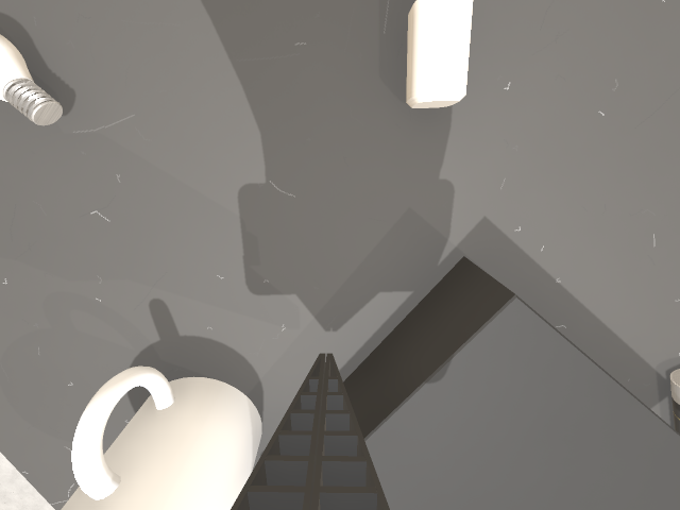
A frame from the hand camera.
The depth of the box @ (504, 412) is 14.2 centimetres.
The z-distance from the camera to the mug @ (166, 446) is 14.9 centimetres.
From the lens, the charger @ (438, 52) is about 12.2 centimetres away.
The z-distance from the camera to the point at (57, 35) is 13.9 centimetres.
